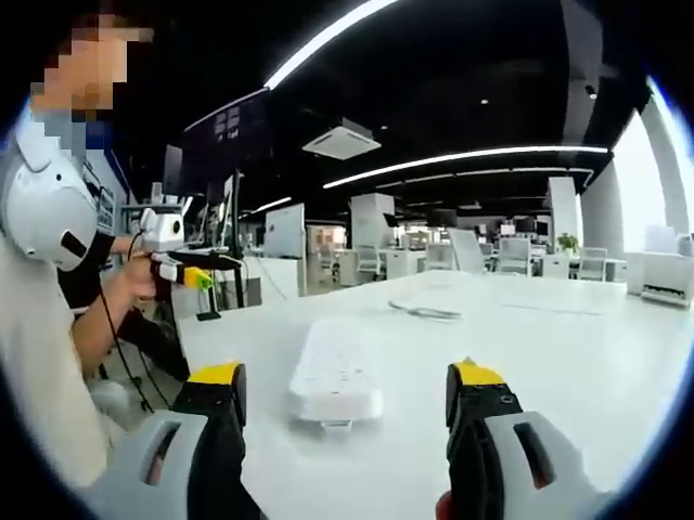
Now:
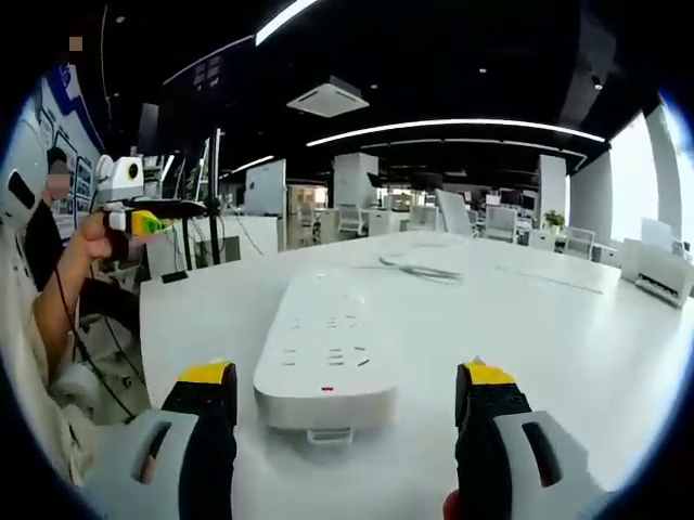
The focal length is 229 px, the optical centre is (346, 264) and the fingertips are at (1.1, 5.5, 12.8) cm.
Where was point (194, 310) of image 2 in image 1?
[232, 345]
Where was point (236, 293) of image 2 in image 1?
[267, 333]
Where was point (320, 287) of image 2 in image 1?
[338, 329]
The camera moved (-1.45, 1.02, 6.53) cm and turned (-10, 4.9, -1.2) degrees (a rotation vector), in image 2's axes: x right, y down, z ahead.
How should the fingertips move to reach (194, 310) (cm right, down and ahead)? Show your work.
Match in image 1: (232, 345)
Lens distortion: too large to triangulate
Depth ≈ 23.1 cm
Right of the camera ≈ -18.6 cm
Down from the camera ≈ 5.7 cm
Offset = (right, down, depth) − fingertips = (-18.6, 5.7, 23.1) − (1.1, 5.5, 12.8) = (-19.7, 0.2, 10.3) cm
Between the fingers? no
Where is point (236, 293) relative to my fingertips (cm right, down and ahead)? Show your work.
Match in image 1: (267, 333)
Lens distortion: too large to triangulate
Depth ≈ 29.2 cm
Right of the camera ≈ -15.3 cm
Down from the camera ≈ 4.1 cm
Offset = (right, down, depth) − fingertips = (-15.3, 4.1, 29.2) − (1.1, 5.5, 12.8) = (-16.4, -1.4, 16.4) cm
Between the fingers? no
